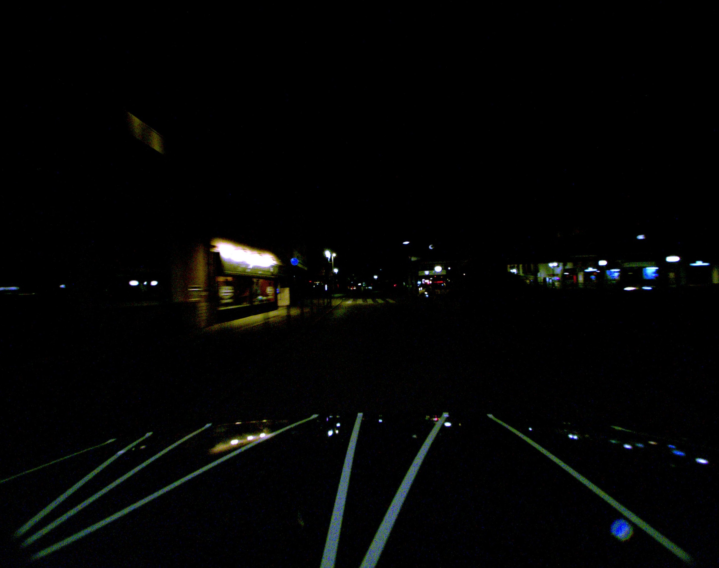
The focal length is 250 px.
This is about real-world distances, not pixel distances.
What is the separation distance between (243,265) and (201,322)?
140 inches

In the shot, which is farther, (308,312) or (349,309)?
(349,309)

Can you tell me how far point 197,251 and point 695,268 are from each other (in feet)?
186

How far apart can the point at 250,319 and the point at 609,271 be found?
166ft

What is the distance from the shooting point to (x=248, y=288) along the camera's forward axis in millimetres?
13246

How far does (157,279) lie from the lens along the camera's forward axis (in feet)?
27.8

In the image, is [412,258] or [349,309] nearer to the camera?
[349,309]

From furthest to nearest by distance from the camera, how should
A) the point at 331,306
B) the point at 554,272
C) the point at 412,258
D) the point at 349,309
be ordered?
the point at 554,272 > the point at 412,258 > the point at 331,306 > the point at 349,309

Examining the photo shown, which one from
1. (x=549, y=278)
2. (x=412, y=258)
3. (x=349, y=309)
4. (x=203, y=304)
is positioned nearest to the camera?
(x=203, y=304)

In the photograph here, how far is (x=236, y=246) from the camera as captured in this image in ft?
39.8

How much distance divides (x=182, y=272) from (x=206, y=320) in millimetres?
2098

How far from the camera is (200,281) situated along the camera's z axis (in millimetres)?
9577

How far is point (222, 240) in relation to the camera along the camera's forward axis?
10986 millimetres

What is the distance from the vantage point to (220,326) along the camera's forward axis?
1074 centimetres

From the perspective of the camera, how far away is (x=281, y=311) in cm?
1639

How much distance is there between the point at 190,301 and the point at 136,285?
1.73 m

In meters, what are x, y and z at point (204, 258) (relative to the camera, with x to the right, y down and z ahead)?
(-6.10, -1.09, 9.86)

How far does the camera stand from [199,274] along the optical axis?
9.60 metres

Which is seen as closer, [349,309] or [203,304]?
[203,304]

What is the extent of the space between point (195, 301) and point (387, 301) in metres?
18.2

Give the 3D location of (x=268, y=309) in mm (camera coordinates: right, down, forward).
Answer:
(-5677, 1384, 15419)

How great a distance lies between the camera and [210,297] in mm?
10001

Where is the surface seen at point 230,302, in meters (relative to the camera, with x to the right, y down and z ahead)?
(-6.93, 0.82, 13.46)
